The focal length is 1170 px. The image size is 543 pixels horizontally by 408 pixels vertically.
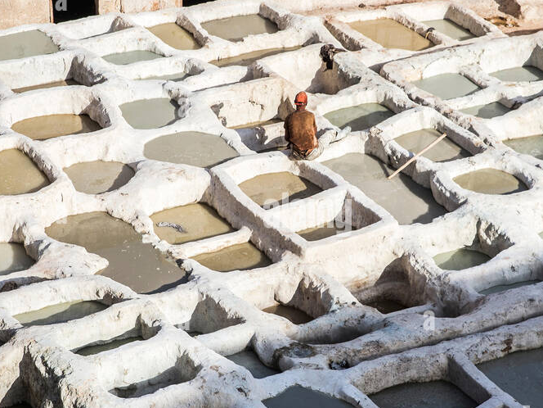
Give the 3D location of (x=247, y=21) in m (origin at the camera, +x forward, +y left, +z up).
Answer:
(18.18, 0.37, 2.79)

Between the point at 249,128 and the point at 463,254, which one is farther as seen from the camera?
the point at 249,128

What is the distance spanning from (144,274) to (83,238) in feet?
3.35

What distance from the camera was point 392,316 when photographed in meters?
11.7

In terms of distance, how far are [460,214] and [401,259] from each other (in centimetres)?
93

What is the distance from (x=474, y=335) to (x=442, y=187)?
2822mm

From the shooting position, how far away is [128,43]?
16994 mm

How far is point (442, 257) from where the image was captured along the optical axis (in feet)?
43.1

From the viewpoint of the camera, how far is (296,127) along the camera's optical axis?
1406 cm

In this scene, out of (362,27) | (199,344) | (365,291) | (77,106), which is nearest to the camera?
(199,344)

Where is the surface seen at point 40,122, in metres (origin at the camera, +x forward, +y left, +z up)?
(15.16, 2.95, 1.04)

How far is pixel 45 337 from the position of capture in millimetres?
10612

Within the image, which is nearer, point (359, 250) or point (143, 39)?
point (359, 250)

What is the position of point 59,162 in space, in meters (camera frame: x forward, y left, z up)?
(13.99, 2.51, 0.49)

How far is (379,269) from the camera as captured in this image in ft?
42.2

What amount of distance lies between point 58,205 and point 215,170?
1.85 meters

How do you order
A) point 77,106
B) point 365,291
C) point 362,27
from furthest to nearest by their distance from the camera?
point 362,27
point 77,106
point 365,291

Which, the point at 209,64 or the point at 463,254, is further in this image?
the point at 209,64

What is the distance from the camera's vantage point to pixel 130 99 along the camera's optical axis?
15.4 m

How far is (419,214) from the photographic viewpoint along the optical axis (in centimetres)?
1366

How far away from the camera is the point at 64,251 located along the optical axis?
12.3 meters

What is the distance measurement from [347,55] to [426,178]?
132 inches

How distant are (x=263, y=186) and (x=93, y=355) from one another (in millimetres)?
4049
